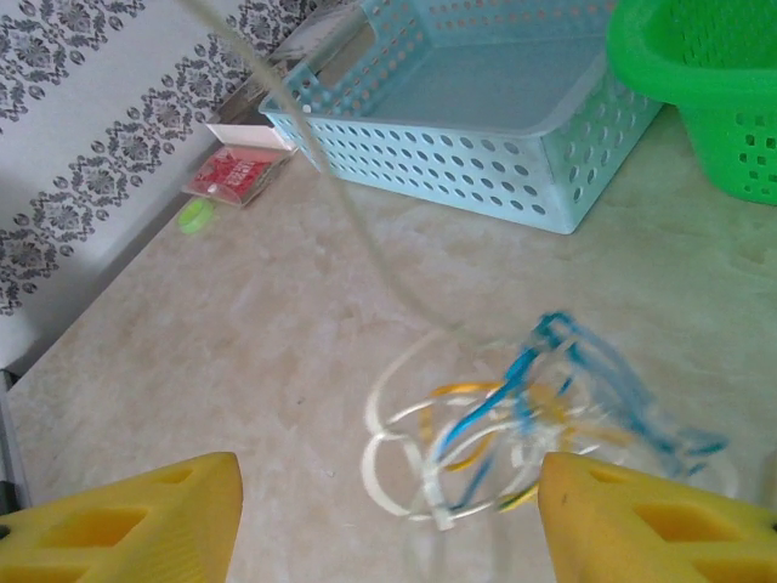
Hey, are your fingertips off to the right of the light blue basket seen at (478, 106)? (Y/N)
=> N
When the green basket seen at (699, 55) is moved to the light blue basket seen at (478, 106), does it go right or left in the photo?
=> left
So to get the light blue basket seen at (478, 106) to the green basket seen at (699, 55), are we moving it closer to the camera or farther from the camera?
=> closer
